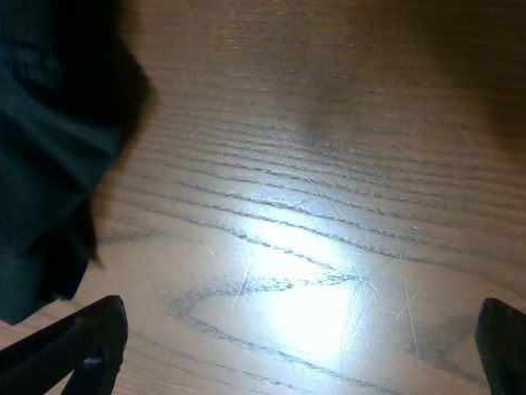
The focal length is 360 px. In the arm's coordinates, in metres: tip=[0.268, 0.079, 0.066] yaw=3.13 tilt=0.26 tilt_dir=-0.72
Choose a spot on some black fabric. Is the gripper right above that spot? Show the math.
Black fabric: at (10, 159)
Going straight down, the gripper lands at: (333, 226)
Gap right in the image ≈ -0.156 m
Gap up in the image ≈ 0.031 m
Image right, in the arm's axes = (cos(yaw), sin(yaw)) = (cos(3.13), sin(3.13)) = (-1.000, 0.012)
Image up, in the arm's axes = (-sin(yaw), cos(yaw)) = (-0.012, -1.000)
Move = gap right · image right + gap up · image up = -0.156 · (-1.000, 0.012) + 0.031 · (-0.012, -1.000) = (0.156, -0.033) m
Target = tip + move = (0.268, 0.079) + (0.156, -0.033) = (0.424, 0.046) m
Length of the move = √(0.156² + (-0.033)²) = 0.159 m
Lined up (within 0.02 m)? 0.159 ≥ 0.02, so no
